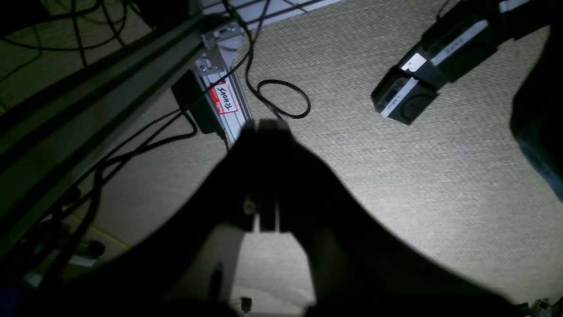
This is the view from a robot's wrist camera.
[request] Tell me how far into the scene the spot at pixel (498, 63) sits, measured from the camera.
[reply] Looks like 564 mm.
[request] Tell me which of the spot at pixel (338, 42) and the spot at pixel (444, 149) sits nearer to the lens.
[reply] The spot at pixel (338, 42).
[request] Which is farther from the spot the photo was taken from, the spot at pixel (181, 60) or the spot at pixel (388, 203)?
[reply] The spot at pixel (388, 203) is deeper.
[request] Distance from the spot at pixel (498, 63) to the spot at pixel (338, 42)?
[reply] Estimated: 344 mm.
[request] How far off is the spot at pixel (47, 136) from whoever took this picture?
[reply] 194 mm from the camera.
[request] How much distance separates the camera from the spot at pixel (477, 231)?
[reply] It's 888 mm away.
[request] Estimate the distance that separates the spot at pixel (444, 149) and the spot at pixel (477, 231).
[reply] ~395 mm
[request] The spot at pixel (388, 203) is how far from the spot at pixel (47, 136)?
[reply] Estimated: 851 mm.
